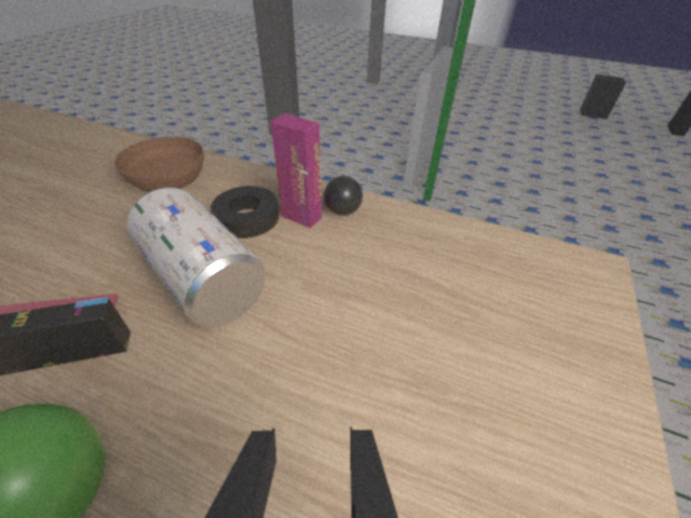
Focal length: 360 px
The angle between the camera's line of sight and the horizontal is 44 deg.
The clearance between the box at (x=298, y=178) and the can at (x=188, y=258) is 7 cm.
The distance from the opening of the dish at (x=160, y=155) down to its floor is 2 cm.
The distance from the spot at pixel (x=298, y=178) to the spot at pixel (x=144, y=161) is 25 cm.
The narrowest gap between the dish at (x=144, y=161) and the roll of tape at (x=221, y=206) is 6 cm.
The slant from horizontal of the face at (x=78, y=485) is 78 deg.
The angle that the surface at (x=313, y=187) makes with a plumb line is 0 deg.
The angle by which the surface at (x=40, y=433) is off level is 36 deg.
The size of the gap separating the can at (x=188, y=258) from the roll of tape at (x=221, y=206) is 1 cm.
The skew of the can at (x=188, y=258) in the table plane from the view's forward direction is 43 deg.
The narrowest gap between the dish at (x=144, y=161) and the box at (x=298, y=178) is 12 cm.
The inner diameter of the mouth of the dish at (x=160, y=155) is 10 cm.
